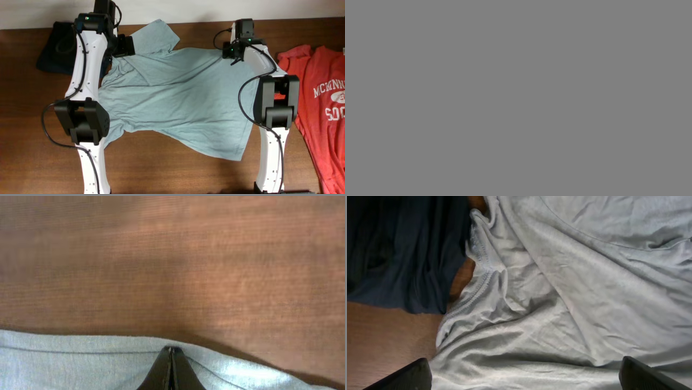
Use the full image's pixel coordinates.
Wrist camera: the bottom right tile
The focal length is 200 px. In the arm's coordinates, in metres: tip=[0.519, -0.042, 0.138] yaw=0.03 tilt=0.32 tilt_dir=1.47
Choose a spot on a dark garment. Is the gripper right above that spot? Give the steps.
Dark garment: at (388, 250)
Where the gripper would land: (521, 310)
Offset right in the picture ~ -0.121 m
Offset up in the picture ~ 0.064 m
Picture right, in the arm's axes = (cos(yaw), sin(yaw)) = (cos(0.03), sin(0.03)) = (1.000, 0.030)
Picture up, in the arm's axes = (-sin(yaw), cos(yaw)) = (-0.030, 1.000)
Move = offset right * picture right + offset up * picture up = -0.121 * (1.000, 0.030) + 0.064 * (-0.030, 1.000) = (-0.123, 0.060) m
Goal = tip + move = (0.519, -0.042) + (-0.123, 0.060) = (0.396, 0.018) m
Length of the move = sqrt((-0.123)**2 + 0.060**2) = 0.137 m
Lined up (within 0.02 m)? 0.137 >= 0.02, so no
